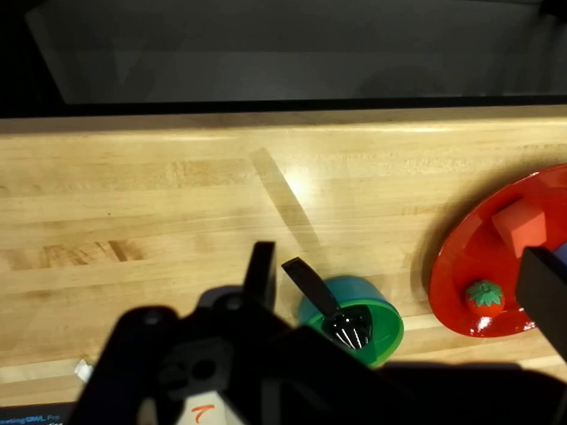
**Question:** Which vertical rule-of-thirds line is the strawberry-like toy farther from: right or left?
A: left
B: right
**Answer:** A: left

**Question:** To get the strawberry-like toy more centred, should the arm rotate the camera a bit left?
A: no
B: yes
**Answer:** A: no

